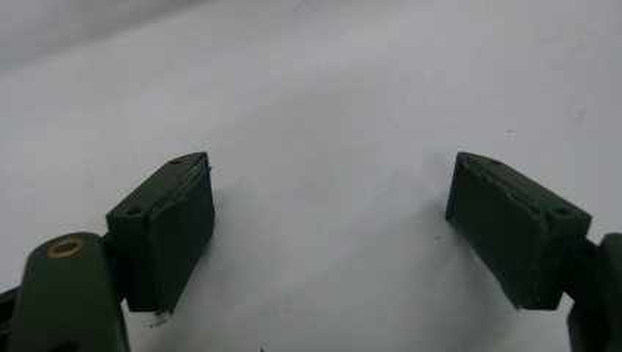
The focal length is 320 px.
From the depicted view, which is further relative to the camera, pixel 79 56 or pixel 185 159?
pixel 79 56

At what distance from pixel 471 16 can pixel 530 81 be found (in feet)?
0.139

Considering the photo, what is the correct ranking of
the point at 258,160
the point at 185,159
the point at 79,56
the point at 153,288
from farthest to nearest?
the point at 79,56 > the point at 258,160 > the point at 185,159 > the point at 153,288

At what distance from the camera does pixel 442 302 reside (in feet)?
0.313

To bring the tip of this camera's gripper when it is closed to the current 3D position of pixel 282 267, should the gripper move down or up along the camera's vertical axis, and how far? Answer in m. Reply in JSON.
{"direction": "down", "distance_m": 0.021}

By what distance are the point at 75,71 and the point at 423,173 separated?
14.7 centimetres

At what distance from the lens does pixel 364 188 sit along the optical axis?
0.111m

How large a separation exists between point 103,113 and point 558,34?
200 millimetres

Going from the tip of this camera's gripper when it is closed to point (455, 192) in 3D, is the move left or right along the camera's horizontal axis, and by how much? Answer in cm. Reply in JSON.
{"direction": "right", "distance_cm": 3.3}

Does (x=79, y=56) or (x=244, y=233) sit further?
(x=79, y=56)

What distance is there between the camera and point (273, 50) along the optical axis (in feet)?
0.455

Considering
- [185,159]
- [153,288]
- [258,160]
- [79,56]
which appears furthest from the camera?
[79,56]

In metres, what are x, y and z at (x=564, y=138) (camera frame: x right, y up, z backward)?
(0.097, 0.014, -0.121)

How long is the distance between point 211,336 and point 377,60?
0.121 m

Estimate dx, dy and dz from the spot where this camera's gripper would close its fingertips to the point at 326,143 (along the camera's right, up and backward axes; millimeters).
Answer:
(-4, 20, -5)

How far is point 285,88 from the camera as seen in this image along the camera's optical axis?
13.0 centimetres

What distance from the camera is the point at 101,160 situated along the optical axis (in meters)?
0.115

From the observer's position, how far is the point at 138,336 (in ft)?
0.296

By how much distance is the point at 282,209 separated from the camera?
0.108m

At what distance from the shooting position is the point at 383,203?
10.9cm

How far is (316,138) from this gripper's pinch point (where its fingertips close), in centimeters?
2.4

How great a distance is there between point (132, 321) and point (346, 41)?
5.18 inches

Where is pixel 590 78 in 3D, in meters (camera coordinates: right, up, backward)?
(0.118, 0.041, -0.134)

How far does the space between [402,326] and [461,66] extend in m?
0.107

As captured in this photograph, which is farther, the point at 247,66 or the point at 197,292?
the point at 247,66

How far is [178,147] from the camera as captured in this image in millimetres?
118

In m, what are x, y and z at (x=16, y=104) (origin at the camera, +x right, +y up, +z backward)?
(-0.117, 0.028, -0.126)
